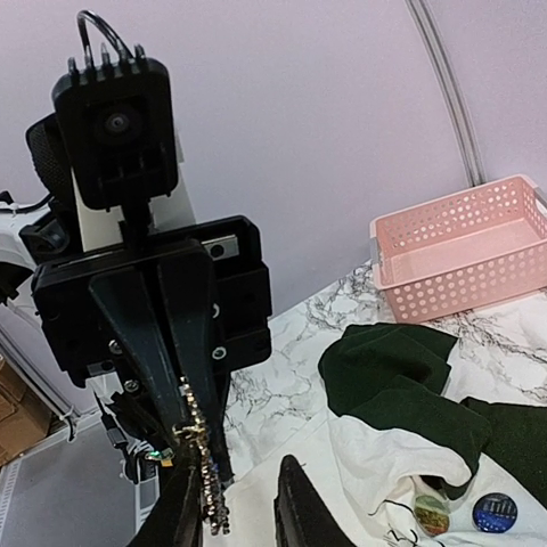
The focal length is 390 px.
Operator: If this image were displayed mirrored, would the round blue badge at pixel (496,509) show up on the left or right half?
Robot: left
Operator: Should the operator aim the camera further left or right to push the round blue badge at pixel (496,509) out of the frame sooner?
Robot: left
